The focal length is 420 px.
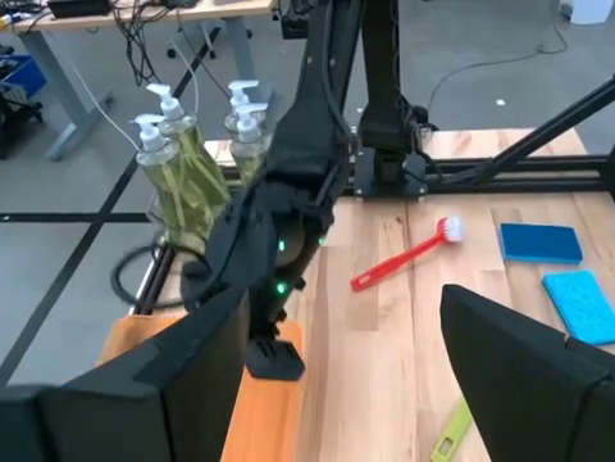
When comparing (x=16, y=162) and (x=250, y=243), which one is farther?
(x=16, y=162)

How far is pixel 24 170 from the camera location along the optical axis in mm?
2470

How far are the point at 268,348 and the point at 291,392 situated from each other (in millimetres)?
178

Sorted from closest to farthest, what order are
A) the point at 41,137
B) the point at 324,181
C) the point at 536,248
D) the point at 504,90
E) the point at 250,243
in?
the point at 250,243
the point at 324,181
the point at 536,248
the point at 504,90
the point at 41,137

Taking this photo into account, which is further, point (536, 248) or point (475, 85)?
point (475, 85)

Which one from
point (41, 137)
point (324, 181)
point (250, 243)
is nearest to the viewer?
point (250, 243)

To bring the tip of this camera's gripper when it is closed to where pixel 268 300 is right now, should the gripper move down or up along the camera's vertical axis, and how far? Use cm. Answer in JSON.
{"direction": "down", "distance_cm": 4.7}

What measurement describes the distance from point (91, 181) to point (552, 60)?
9.507 ft

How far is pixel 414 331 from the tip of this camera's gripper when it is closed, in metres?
0.481

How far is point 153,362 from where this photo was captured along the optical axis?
6.5 cm

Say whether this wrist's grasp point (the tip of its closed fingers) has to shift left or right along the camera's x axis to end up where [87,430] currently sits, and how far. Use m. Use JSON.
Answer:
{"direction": "left", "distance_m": 0.033}

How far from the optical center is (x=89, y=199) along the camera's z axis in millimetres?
2210

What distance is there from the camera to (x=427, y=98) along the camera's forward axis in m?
2.498

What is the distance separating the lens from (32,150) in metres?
2.602

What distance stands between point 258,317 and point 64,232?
202.4 centimetres

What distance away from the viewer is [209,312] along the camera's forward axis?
87mm

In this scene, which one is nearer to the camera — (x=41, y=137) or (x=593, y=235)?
(x=593, y=235)

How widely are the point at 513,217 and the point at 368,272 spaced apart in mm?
263

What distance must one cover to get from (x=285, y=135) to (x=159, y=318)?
0.321 m

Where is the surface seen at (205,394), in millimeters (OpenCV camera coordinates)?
(-18, 30, 75)

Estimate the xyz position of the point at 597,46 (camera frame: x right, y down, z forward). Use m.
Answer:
(1.887, -1.196, 2.664)

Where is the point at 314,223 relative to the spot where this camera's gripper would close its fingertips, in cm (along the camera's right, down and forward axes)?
(-0.4, -2.7, 28.1)

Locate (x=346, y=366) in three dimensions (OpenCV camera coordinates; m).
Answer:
(0.051, 0.176, 0.537)

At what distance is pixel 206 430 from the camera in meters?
0.076

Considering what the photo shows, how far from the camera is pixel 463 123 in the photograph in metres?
2.287

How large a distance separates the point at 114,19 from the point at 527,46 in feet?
8.337

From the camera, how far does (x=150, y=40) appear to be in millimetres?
3315
